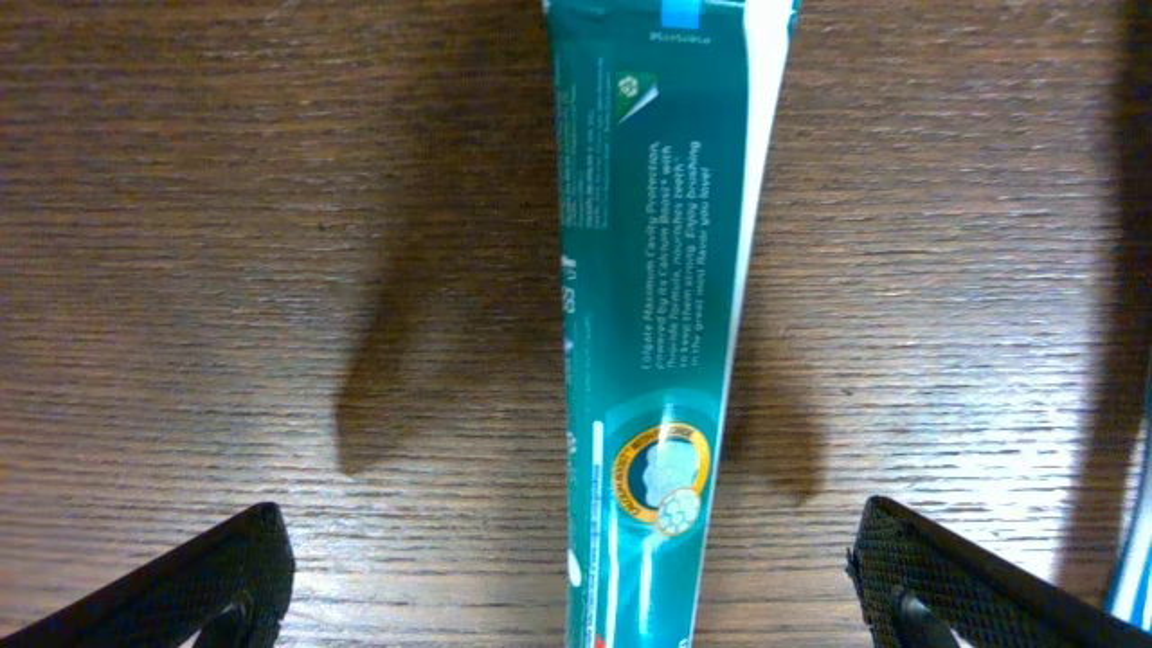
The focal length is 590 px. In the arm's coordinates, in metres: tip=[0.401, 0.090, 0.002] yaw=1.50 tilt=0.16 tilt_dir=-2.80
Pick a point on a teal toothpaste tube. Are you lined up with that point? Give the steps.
Teal toothpaste tube: at (666, 63)
Going straight down, the gripper lands at: (572, 531)
Error right in the picture ≈ 0.011 m
Error up in the picture ≈ 0.070 m
Picture right, in the arm's axes = (cos(yaw), sin(yaw)) = (cos(1.50), sin(1.50)) = (0.071, 0.997)
Picture up, in the arm's axes = (-sin(yaw), cos(yaw)) = (-0.997, 0.071)
Move = error right * picture right + error up * picture up = 0.011 * (0.071, 0.997) + 0.070 * (-0.997, 0.071) = (-0.069, 0.016) m
Goal = tip + move = (0.401, 0.090) + (-0.069, 0.016) = (0.332, 0.106) m
Length of the move = sqrt((-0.069)^2 + 0.016^2) = 0.071 m
Lined up (within 0.02 m)? 0.071 >= 0.02, so no
